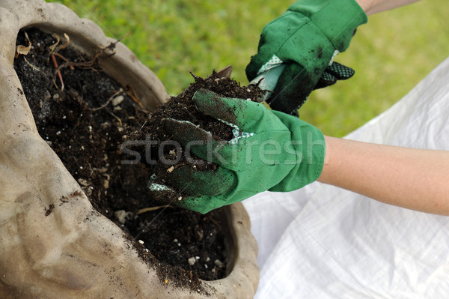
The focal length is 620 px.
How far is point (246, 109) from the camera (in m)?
0.760
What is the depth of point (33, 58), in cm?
82.4
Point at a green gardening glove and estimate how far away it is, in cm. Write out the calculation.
Location: (245, 153)
Endpoints: (166, 174), (323, 145)
Size in the image = √((323 − 166)² + (174 − 145)²) = 160 px
Real size ≈ 19.7 cm
Depth = focal length × real size / size in the image = 620 × 19.7 / 160 = 76.3 cm
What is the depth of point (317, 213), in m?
0.990
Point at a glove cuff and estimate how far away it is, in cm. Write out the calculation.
Location: (306, 152)
Endpoints: (300, 187), (304, 121)
Size in the image = √((304 − 300)² + (187 − 121)²) = 66 px
Real size ≈ 8.6 cm
Depth = focal length × real size / size in the image = 620 × 8.6 / 66 = 80.8 cm
